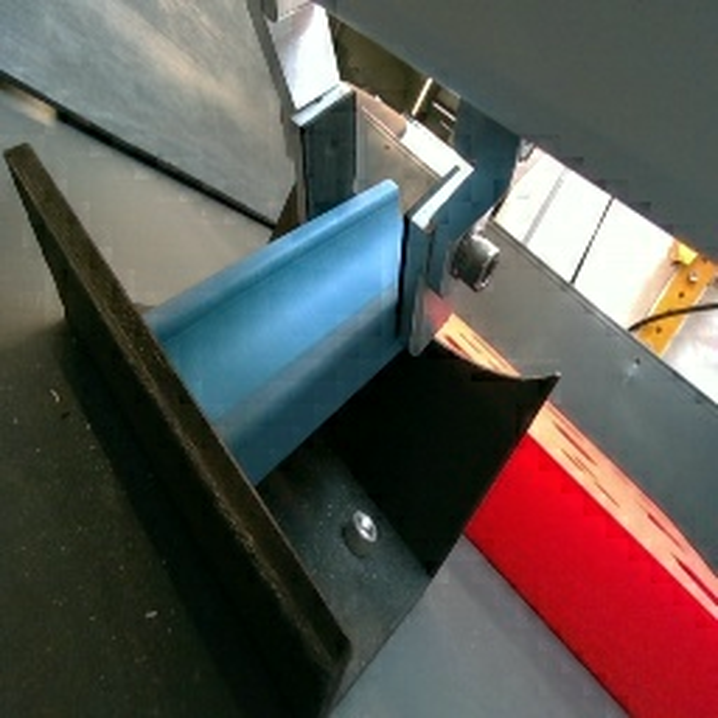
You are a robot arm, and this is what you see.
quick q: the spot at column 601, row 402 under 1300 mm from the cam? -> yes
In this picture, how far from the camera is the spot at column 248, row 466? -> approx. 113 mm
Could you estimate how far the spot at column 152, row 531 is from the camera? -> approx. 103 mm
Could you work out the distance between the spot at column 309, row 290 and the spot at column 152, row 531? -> approx. 65 mm
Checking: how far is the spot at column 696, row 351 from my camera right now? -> approx. 562 mm
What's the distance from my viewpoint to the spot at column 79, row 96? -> approx. 270 mm
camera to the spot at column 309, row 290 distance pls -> approx. 133 mm
